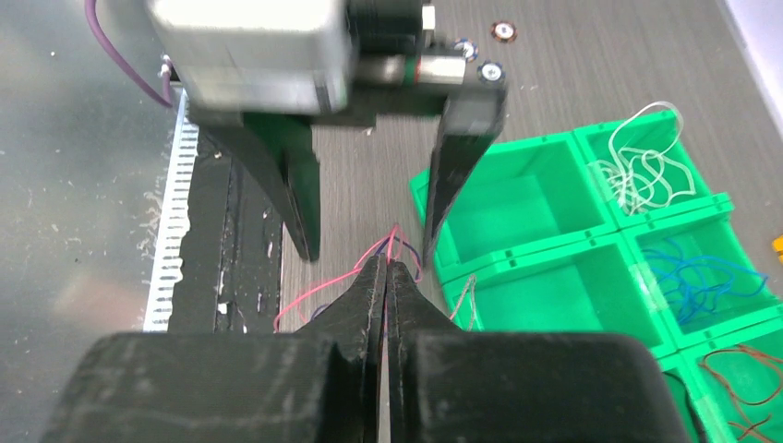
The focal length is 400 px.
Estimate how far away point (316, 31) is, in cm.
8.5
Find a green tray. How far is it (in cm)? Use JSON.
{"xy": [566, 288], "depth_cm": 45.1}
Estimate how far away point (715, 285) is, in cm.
47.1
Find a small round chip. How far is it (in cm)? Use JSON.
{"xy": [504, 29], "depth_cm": 59.0}
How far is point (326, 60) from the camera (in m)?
0.093
